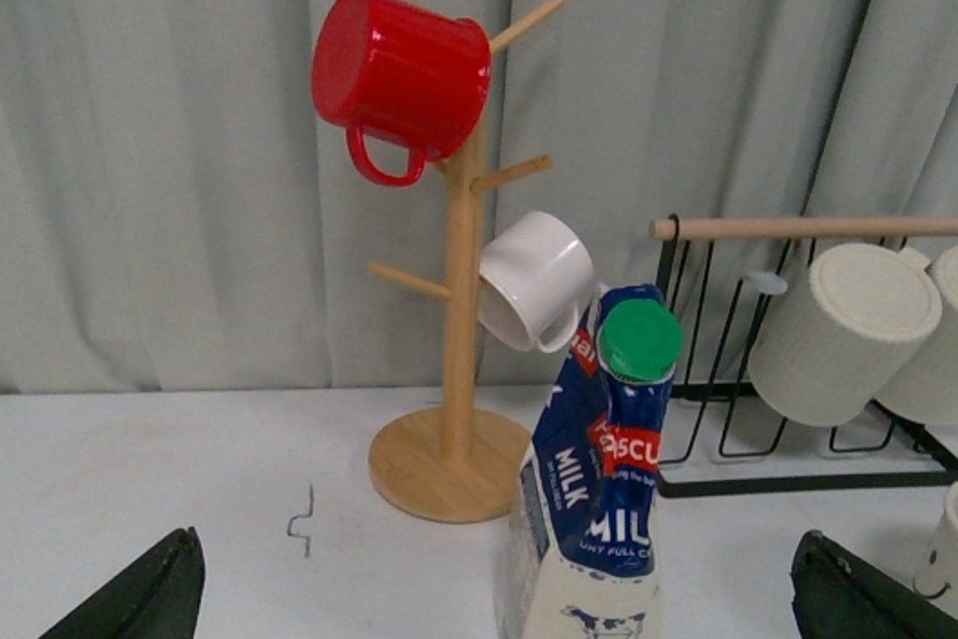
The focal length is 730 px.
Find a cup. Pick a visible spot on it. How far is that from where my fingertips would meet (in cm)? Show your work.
Where the fingertips would meet: at (481, 535), depth ≈ 10.2 cm
Cup: at (401, 75), depth ≈ 33.2 cm
Forward = object depth − fingertip depth = 33.2 − 10.2 = 23.0 cm
Right of the fingertips ≈ -1.7 cm
Down from the fingertips ≈ -16.4 cm
Straight-line distance = √(forward² + right² + down²) = √(23.0² + (-1.7)² + (-16.4)²) = 28.3 cm
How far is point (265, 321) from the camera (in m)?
0.563
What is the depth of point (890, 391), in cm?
47.9
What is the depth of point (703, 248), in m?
0.522
